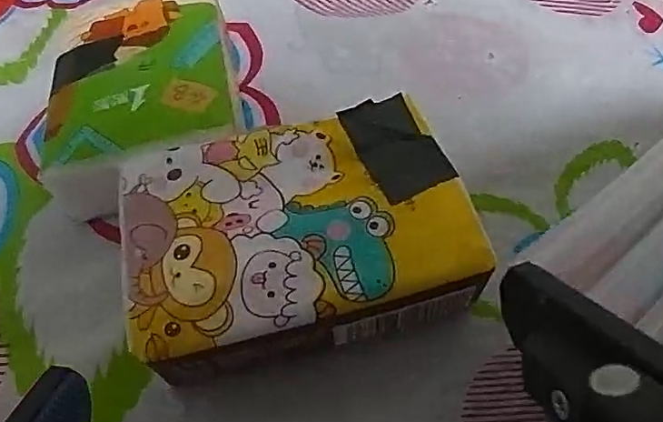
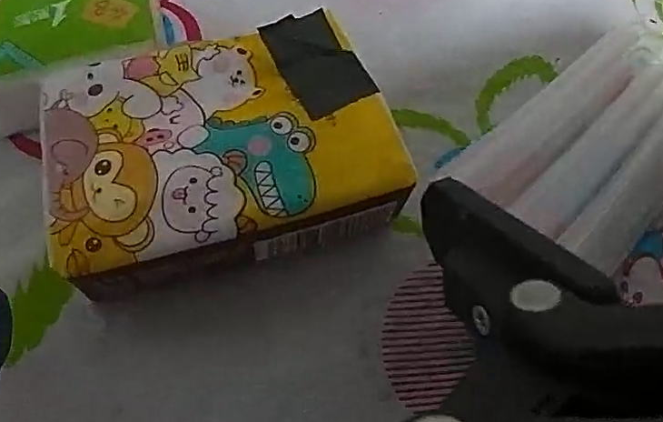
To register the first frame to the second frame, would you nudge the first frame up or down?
Up.
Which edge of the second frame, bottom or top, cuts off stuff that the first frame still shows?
Top.
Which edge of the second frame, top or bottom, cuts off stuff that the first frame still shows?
Top.
